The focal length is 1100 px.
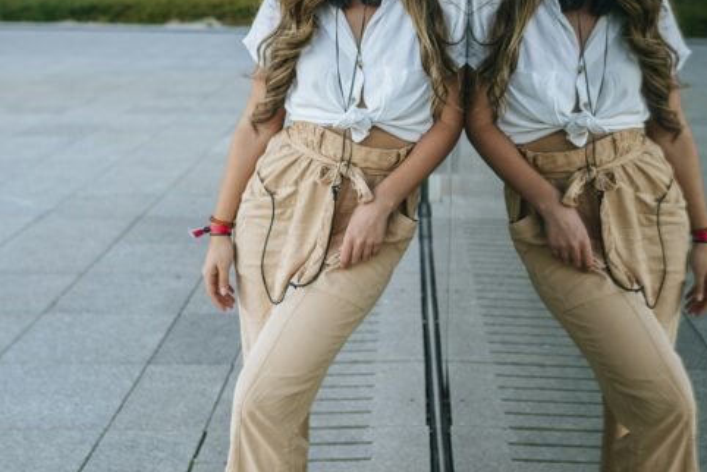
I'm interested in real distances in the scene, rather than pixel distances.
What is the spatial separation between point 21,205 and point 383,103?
18.6ft

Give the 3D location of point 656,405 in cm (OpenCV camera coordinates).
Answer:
(68, 38, 244)

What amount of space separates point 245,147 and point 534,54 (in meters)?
0.74

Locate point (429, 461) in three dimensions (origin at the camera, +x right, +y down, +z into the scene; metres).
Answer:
(0.26, 0.76, 3.75)

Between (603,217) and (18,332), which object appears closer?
(603,217)

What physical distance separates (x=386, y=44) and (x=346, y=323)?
26.3 inches

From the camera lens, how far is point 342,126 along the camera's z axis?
258 cm

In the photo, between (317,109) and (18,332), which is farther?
(18,332)

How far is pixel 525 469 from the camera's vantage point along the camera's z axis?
134 inches

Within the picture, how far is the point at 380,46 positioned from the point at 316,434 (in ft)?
6.03

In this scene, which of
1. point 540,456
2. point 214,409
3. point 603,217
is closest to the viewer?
point 603,217

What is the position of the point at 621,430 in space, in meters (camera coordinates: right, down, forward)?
(0.68, 0.50, 2.79)

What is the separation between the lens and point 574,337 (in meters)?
2.65

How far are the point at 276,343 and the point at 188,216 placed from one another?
16.4ft

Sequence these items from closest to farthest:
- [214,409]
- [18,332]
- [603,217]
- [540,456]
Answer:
[603,217]
[540,456]
[214,409]
[18,332]

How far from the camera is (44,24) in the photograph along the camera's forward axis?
2750 cm

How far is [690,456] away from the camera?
2488mm

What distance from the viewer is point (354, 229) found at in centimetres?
256

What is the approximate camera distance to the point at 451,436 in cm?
372

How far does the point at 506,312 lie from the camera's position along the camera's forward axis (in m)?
3.72

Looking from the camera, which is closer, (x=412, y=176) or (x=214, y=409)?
(x=412, y=176)

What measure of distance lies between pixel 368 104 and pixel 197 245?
416 cm

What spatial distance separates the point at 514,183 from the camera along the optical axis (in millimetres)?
2528
